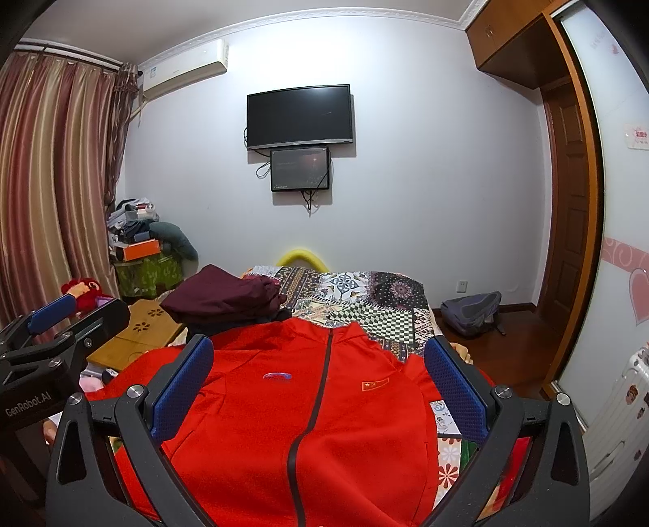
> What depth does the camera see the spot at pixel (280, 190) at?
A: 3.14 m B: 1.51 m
B
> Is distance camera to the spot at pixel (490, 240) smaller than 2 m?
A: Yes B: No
A
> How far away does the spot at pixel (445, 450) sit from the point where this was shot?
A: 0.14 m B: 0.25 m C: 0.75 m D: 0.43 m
B
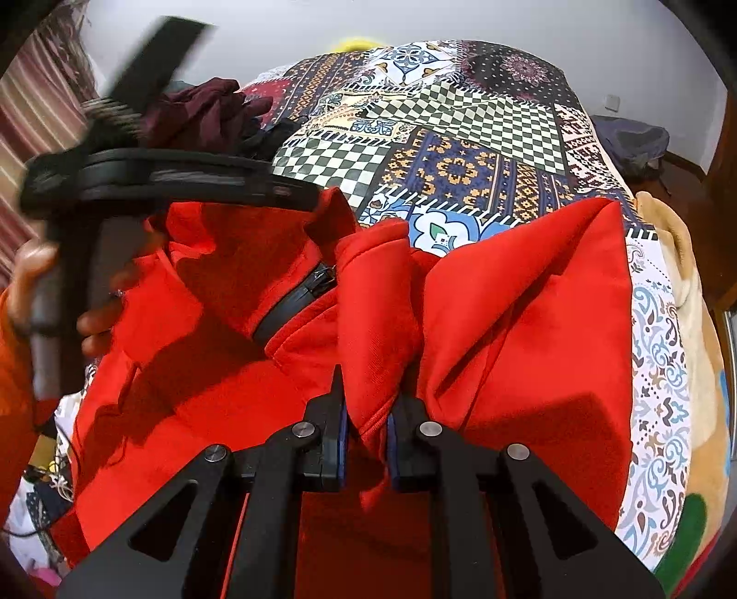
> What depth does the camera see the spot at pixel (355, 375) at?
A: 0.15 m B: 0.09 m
B
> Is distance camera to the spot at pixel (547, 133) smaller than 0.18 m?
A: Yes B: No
B
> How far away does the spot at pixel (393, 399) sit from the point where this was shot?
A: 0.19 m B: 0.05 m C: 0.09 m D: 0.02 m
C
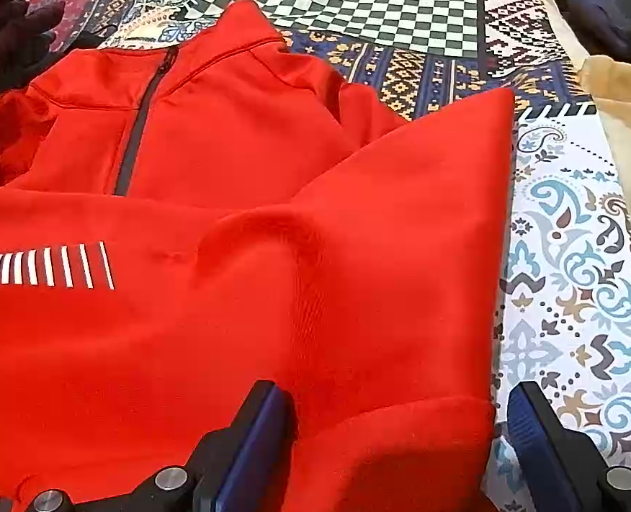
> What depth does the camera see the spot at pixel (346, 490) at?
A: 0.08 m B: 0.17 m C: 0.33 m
A
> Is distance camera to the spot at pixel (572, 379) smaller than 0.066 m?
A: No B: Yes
A
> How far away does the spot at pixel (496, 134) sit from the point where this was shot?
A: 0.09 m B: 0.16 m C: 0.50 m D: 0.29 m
B
